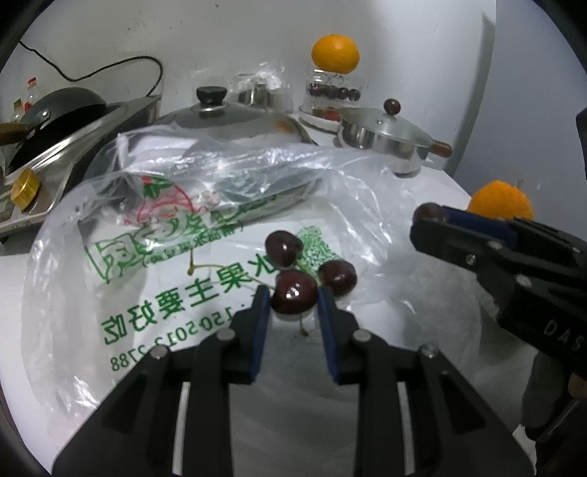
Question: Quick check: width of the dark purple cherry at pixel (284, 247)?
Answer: roughly 1.0 inches

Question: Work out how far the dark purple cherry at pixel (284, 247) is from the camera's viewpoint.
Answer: roughly 6.3 inches

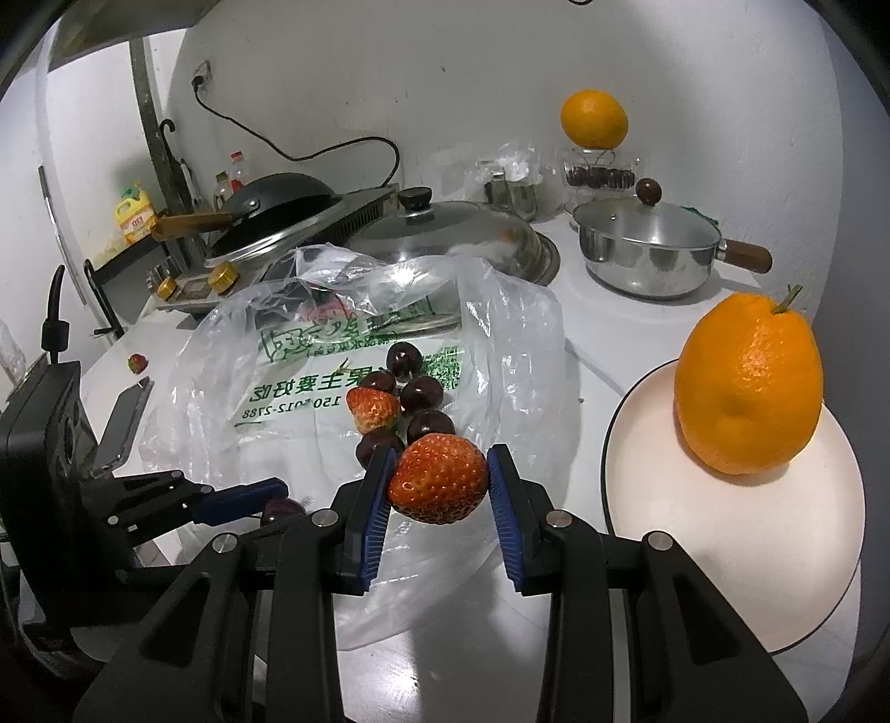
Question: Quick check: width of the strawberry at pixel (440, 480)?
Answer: roughly 1.2 inches

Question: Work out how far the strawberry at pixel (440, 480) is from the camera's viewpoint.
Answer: roughly 4.0 inches

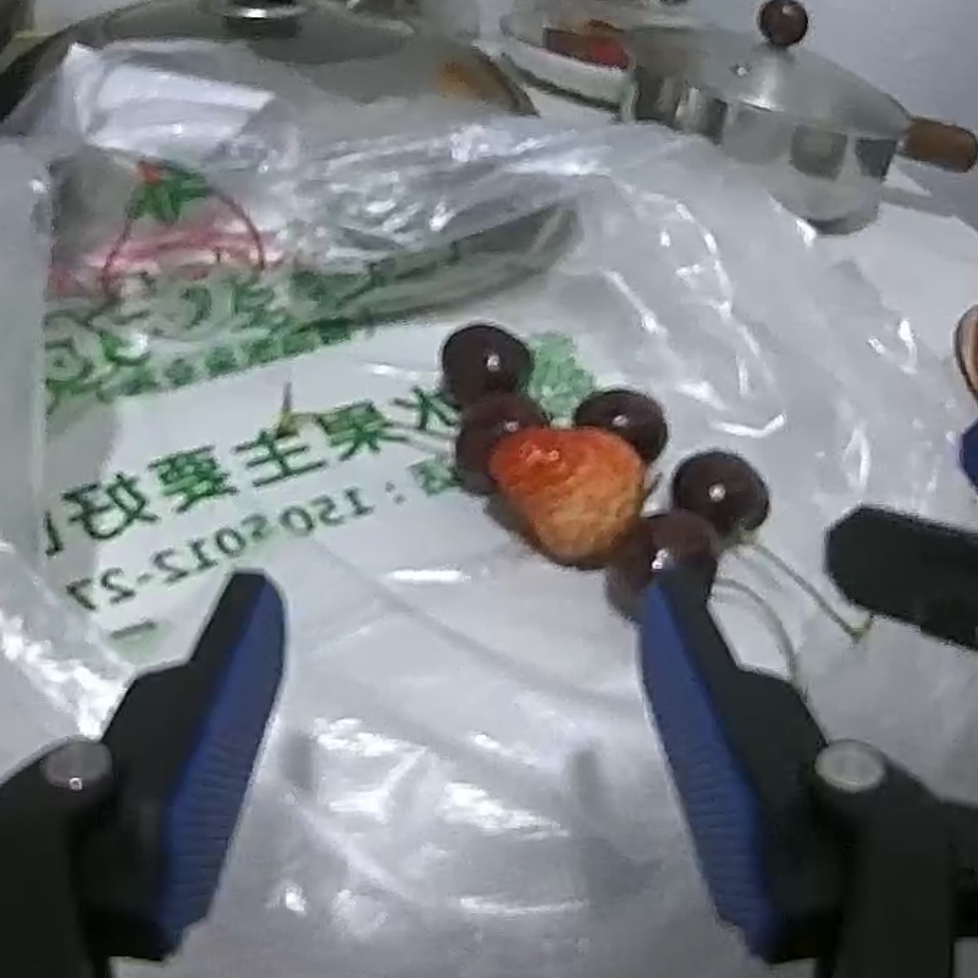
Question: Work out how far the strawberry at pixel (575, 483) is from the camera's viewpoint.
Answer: roughly 8.3 inches

